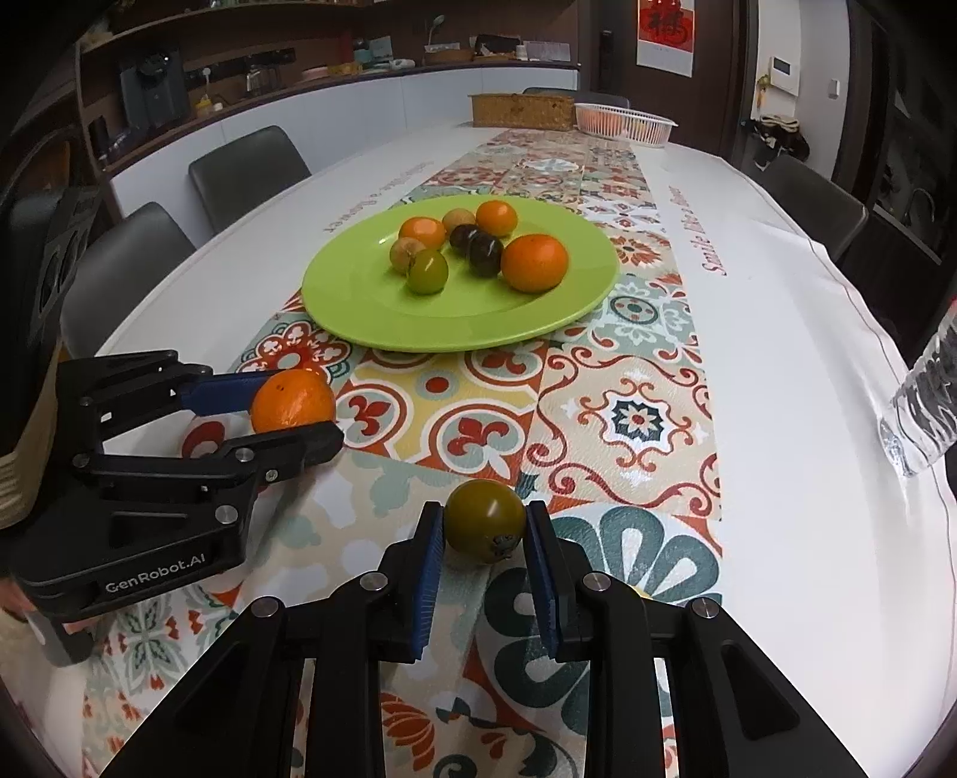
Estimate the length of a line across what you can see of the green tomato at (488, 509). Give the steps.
True span ~ 2.5 cm
Edge pixels: (466, 555), (502, 484)
Apparent span = sqrt((502 - 466)**2 + (555 - 484)**2) = 80 px
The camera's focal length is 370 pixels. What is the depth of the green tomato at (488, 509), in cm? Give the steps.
Depth = focal length * true span / apparent span = 370 * 2.5 / 80 = 11.6 cm
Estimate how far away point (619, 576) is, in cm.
12.2
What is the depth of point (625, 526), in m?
0.134
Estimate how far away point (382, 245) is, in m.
0.269
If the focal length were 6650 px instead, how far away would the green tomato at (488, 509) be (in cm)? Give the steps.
Depth = focal length * true span / apparent span = 6650 * 2.5 / 80 = 207.8 cm
